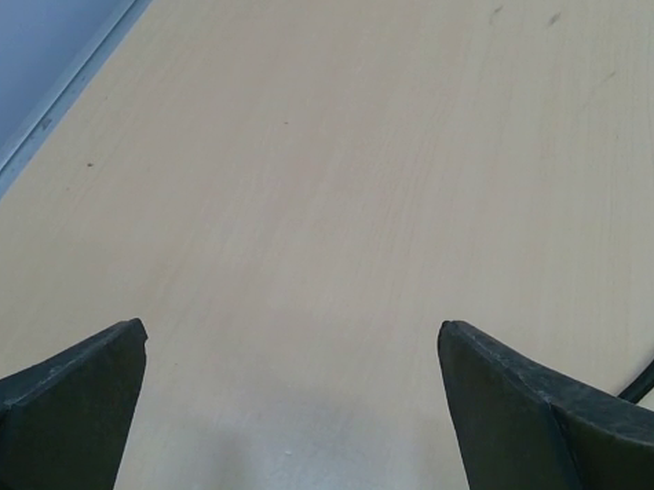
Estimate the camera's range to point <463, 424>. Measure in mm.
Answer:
129 mm or so.
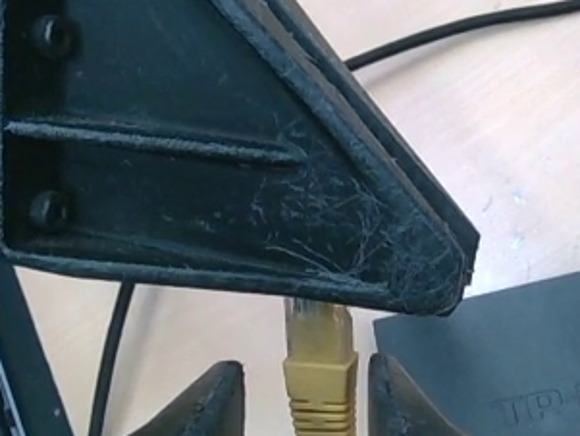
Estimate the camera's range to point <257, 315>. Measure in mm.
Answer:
359 mm or so.
